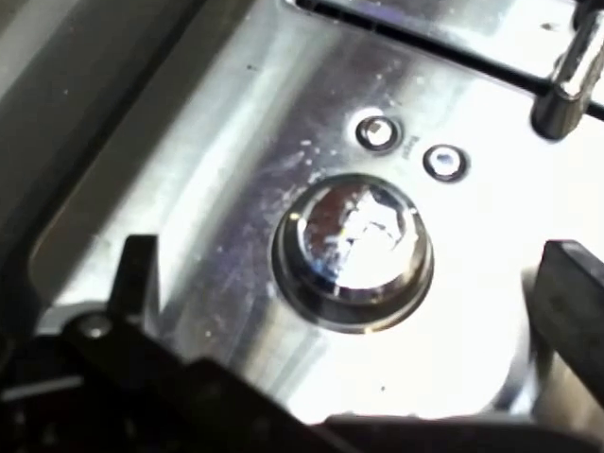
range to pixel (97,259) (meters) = 0.186
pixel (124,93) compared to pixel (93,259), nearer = pixel (93,259)
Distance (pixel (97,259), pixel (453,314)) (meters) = 0.094
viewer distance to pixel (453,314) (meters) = 0.175
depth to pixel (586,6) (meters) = 0.198
